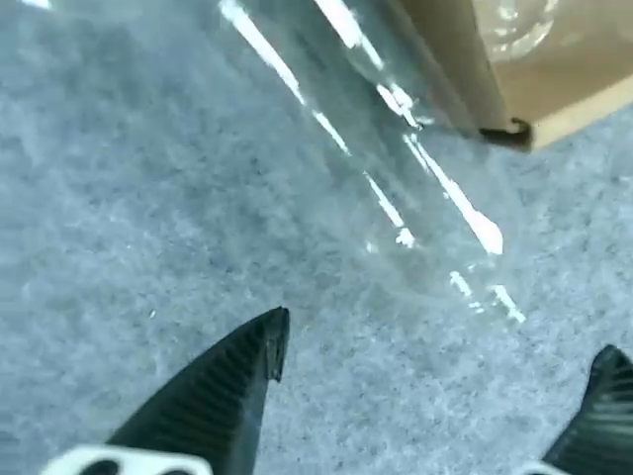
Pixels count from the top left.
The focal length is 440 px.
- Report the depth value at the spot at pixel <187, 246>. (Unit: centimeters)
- Its depth is about 12.3 cm.
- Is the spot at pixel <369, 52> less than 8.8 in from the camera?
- Yes
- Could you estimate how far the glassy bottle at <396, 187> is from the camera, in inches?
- Looks like 5.2 in.
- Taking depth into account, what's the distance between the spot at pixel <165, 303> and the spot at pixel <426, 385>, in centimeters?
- Roughly 8.9 cm.
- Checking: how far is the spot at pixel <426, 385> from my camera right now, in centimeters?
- Roughly 15.2 cm from the viewpoint.
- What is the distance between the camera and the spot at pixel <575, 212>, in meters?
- Close to 0.147 m.
